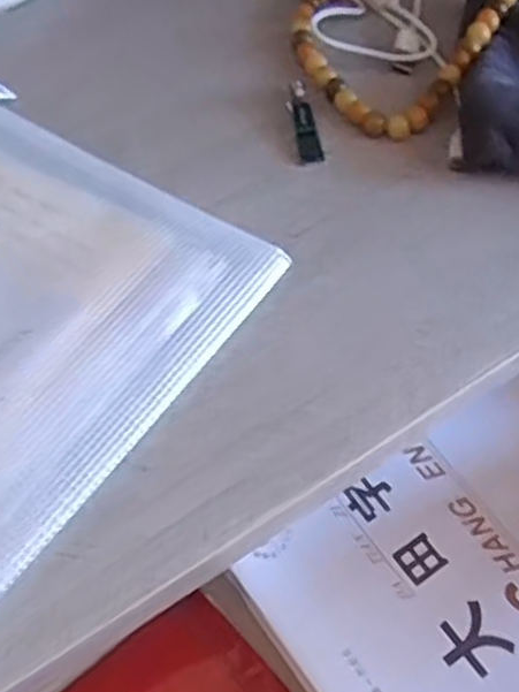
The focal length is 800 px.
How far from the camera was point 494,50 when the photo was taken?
43.5cm

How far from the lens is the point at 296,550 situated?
403mm

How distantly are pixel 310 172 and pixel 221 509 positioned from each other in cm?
18.7

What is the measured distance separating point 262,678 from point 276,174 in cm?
24.8

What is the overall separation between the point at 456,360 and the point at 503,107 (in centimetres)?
13.3

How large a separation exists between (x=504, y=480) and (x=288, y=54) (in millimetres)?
263

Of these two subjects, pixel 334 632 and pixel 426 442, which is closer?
pixel 334 632

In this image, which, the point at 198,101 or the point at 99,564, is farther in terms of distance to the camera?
the point at 198,101

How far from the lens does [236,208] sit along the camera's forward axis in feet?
1.300

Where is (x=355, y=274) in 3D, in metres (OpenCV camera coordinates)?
(0.044, -0.032, 0.372)

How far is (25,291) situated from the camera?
0.357m

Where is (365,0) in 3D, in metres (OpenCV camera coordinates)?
(0.063, -0.202, 0.489)

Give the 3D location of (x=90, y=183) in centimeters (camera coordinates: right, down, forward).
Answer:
(-8.0, -7.7, 40.0)

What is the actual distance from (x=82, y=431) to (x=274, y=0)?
0.975 ft

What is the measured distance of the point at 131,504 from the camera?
306 millimetres

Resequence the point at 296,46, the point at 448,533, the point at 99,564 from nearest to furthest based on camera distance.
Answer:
the point at 99,564, the point at 448,533, the point at 296,46

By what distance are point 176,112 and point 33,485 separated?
0.221 m

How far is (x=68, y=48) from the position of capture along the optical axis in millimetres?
465

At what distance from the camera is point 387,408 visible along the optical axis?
33.1 centimetres

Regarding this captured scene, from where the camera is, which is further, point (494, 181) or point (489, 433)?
point (489, 433)

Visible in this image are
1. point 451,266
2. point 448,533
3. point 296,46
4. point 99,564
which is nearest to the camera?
point 99,564

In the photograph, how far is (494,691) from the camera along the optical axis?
0.366 metres

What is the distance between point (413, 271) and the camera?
0.372m
